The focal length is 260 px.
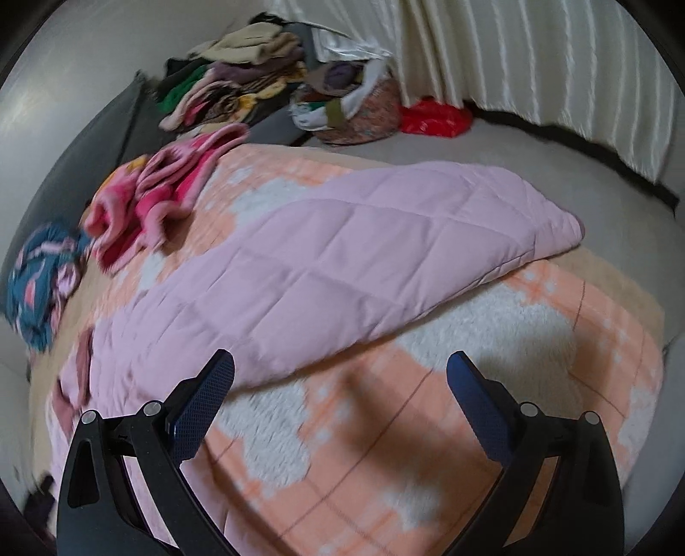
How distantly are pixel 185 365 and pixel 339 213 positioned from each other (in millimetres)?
164

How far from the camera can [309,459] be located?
0.135 metres

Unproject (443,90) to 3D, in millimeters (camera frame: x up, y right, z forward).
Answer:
(904, 488, 935)

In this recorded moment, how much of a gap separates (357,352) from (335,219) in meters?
0.102

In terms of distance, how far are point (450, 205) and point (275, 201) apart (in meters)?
0.205

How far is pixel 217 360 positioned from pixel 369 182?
0.186m

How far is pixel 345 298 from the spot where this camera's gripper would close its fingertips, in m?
0.036

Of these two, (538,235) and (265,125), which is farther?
(265,125)

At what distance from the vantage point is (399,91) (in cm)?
99.8

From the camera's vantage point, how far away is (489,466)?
10.0 centimetres

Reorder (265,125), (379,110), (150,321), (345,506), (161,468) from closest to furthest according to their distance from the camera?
(161,468) < (345,506) < (150,321) < (379,110) < (265,125)

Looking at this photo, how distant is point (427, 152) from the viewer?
3.395 ft

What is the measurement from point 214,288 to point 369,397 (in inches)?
5.64

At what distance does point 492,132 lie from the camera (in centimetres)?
97.7

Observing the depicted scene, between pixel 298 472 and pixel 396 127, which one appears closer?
pixel 298 472

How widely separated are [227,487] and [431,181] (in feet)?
0.944

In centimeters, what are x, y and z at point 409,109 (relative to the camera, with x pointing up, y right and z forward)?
(85.7, 34.3, 108.1)

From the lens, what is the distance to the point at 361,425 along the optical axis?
13.9cm

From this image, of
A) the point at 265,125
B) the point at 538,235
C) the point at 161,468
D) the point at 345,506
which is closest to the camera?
the point at 161,468

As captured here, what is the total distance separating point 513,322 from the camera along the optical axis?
13.9 centimetres

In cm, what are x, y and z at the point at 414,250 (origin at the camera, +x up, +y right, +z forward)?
(1.9, 4.6, 15.9)

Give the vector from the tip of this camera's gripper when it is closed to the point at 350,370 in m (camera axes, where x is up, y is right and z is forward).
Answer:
(-0.020, 0.005, 0.030)

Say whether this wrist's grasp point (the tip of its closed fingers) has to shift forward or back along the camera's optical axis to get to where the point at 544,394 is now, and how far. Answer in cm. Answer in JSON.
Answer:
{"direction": "back", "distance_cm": 2.2}

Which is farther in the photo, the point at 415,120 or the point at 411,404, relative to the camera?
the point at 415,120

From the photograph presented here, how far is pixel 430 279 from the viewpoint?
147mm

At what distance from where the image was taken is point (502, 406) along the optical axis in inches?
2.67

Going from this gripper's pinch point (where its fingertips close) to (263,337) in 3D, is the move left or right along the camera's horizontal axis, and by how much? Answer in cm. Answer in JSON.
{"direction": "left", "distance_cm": 4.9}
